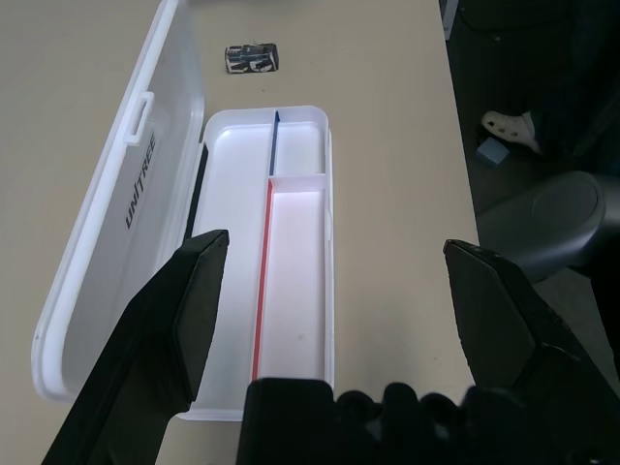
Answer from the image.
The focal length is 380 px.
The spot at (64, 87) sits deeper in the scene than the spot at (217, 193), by 8 centimetres.
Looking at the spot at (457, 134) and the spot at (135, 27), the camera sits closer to the spot at (457, 134).
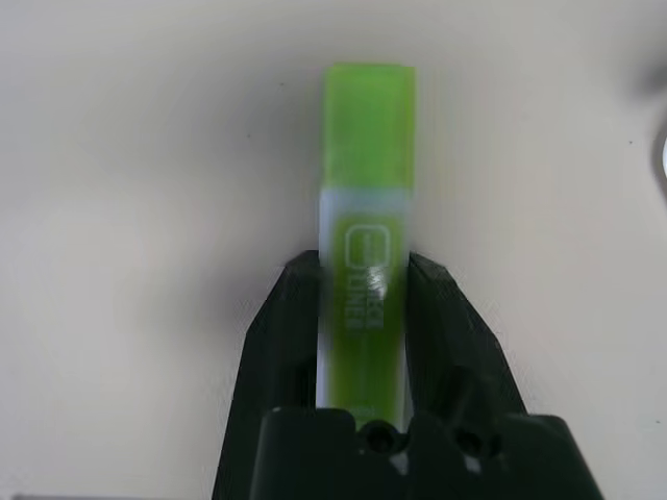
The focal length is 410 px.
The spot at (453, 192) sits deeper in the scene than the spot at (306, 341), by 3 centimetres.
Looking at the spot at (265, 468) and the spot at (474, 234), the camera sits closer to the spot at (265, 468).
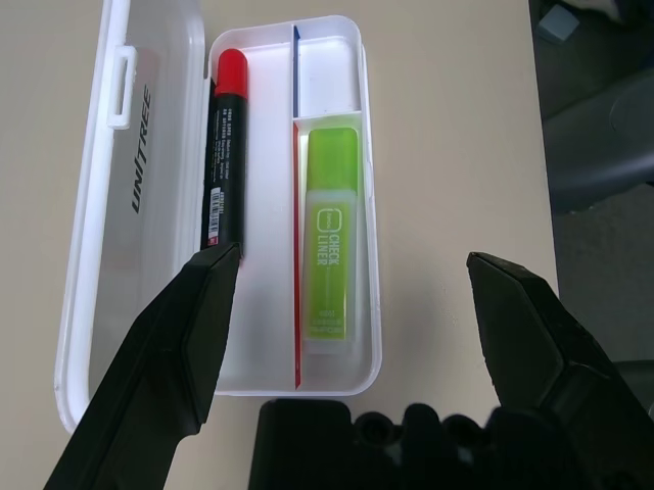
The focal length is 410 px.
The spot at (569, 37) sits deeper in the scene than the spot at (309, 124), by 74 centimetres.
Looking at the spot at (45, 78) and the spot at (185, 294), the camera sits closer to the spot at (185, 294).
